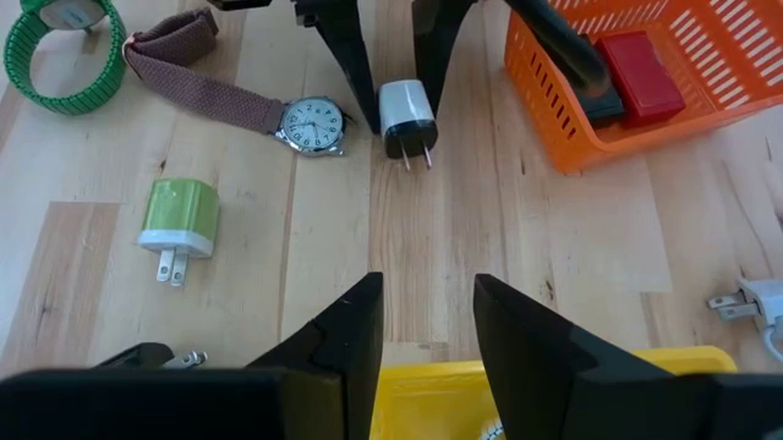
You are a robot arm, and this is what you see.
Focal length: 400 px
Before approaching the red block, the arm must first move 14.4 centimeters to the right and 5.6 centimeters up.
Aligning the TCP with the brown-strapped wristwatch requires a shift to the left.
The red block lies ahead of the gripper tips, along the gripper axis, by 17.1 centimeters.
